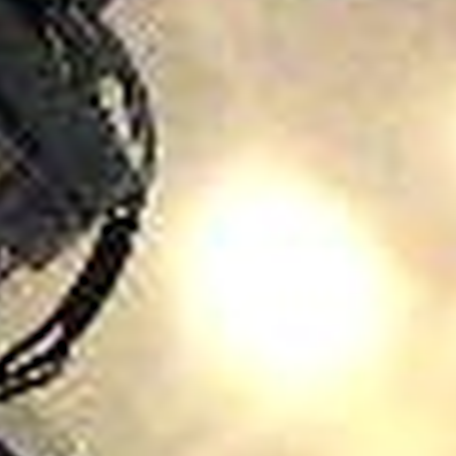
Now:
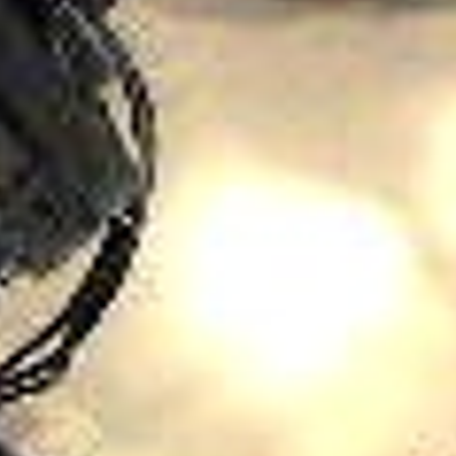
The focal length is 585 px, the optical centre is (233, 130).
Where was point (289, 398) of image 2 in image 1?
[331, 418]
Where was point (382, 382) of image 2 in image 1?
[431, 399]
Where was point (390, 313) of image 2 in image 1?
[443, 322]
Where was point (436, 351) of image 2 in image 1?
out of view
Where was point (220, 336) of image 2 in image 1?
[255, 352]
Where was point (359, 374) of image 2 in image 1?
[407, 391]
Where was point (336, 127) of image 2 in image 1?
[389, 112]
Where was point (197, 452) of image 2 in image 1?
out of view
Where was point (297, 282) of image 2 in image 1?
[343, 289]
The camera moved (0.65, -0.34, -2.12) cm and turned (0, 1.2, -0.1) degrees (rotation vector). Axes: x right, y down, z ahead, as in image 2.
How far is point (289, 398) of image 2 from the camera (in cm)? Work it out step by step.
Same point in image 1: (331, 418)
Lens distortion: too large to triangulate
Estimated depth: about 17.8 cm
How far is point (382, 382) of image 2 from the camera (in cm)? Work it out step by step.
Same point in image 1: (431, 399)
Lens distortion: too large to triangulate
Estimated depth: about 18.8 cm
